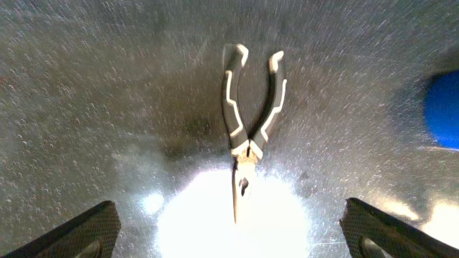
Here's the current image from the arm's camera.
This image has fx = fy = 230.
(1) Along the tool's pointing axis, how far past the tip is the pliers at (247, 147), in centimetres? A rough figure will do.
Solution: 11 centimetres
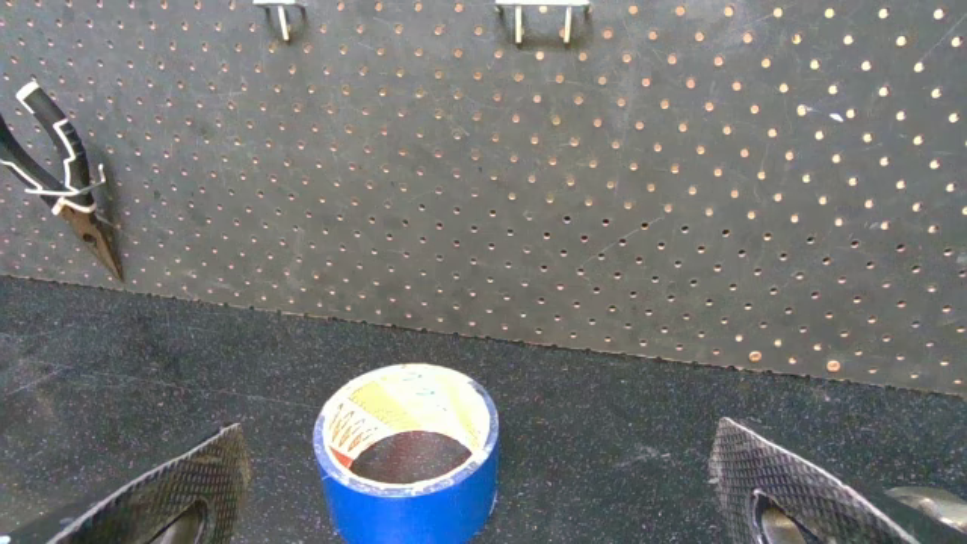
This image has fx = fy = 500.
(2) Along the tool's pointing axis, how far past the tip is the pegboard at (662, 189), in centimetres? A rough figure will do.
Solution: 24 centimetres
